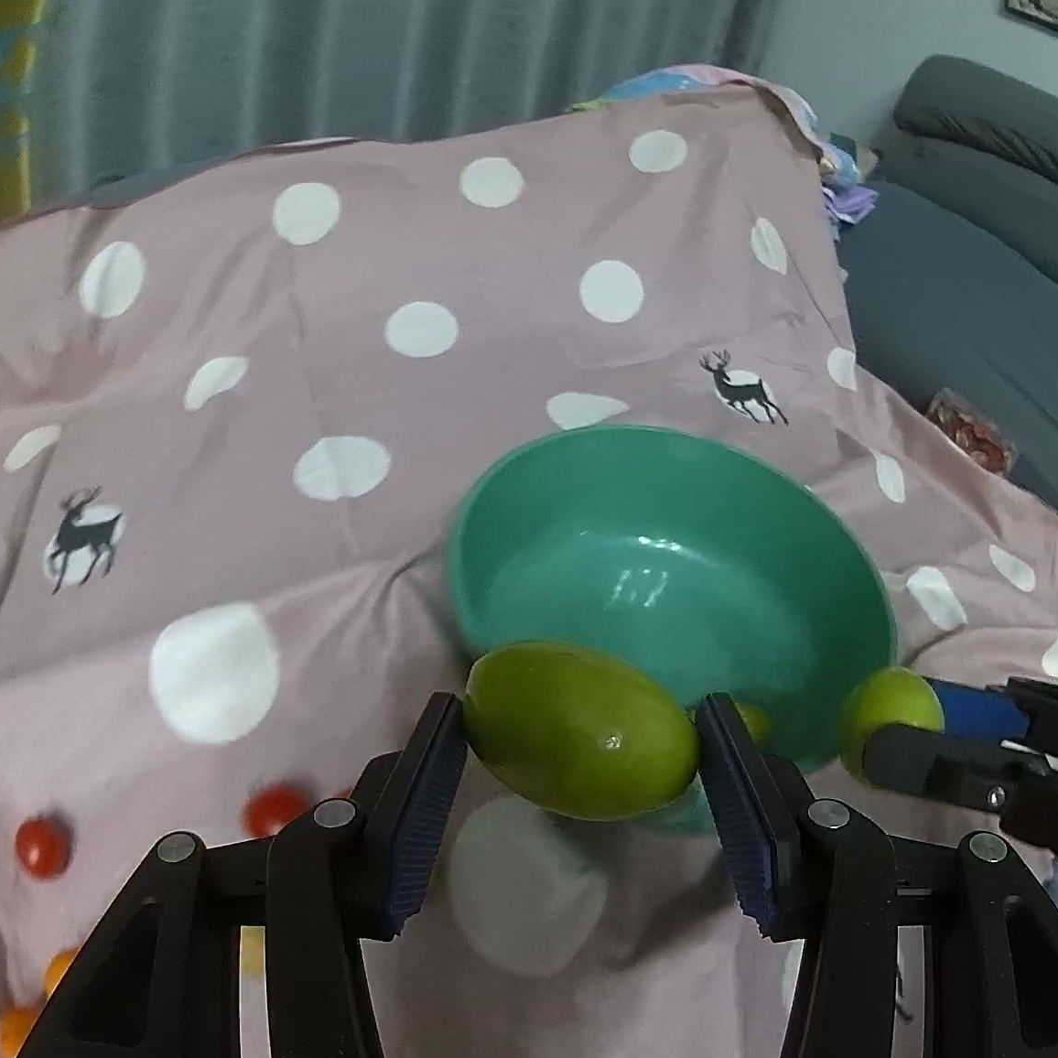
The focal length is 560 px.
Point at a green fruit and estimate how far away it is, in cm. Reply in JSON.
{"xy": [569, 725], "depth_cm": 9.8}
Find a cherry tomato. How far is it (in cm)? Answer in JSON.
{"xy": [275, 807], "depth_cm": 18.0}
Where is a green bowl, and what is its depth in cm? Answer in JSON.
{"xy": [666, 551], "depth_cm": 33.9}
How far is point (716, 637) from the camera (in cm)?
31.1
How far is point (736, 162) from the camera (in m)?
0.508
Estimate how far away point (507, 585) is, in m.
0.294
